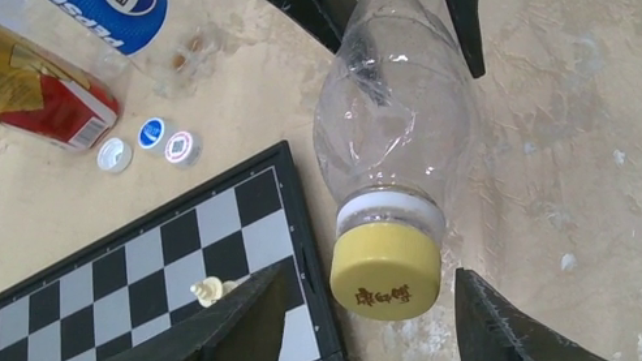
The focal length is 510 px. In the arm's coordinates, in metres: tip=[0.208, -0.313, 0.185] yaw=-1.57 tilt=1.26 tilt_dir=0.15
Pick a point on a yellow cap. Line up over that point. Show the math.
Yellow cap: at (386, 263)
Going straight down, the gripper lands at: (368, 283)
Gap right in the image ≈ 0.014 m
Gap up in the image ≈ 0.000 m
Image right, in the arm's axes = (cos(yaw), sin(yaw)) = (cos(-1.57), sin(-1.57)) = (0.001, -1.000)
Image up, in the arm's axes = (-sin(yaw), cos(yaw)) = (1.000, 0.001)
Move = gap right × image right + gap up × image up = 0.014 × (0.001, -1.000) + 0.000 × (1.000, 0.001) = (0.000, -0.014) m
New position = tip + move = (0.208, -0.313) + (0.000, -0.014) = (0.208, -0.327) m
Length of the move = √(0.000² + (-0.014)²) = 0.014 m
Already lined up (within 0.02 m)? 0.014 < 0.02, so yes
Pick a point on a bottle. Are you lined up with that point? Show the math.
Bottle: at (395, 110)
Going straight down, the gripper lands at: (368, 283)
Gap right in the image ≈ 0.013 m
Gap up in the image ≈ 0.048 m
Image right, in the arm's axes = (cos(yaw), sin(yaw)) = (cos(-1.57), sin(-1.57)) = (0.001, -1.000)
Image up, in the arm's axes = (-sin(yaw), cos(yaw)) = (1.000, 0.001)
Move = gap right × image right + gap up × image up = 0.013 × (0.001, -1.000) + 0.048 × (1.000, 0.001) = (0.048, -0.013) m
New position = tip + move = (0.208, -0.313) + (0.048, -0.013) = (0.256, -0.326) m
Length of the move = √(0.048² + (-0.013)²) = 0.050 m
Lined up (within 0.02 m)? 0.050 ≥ 0.02, so no
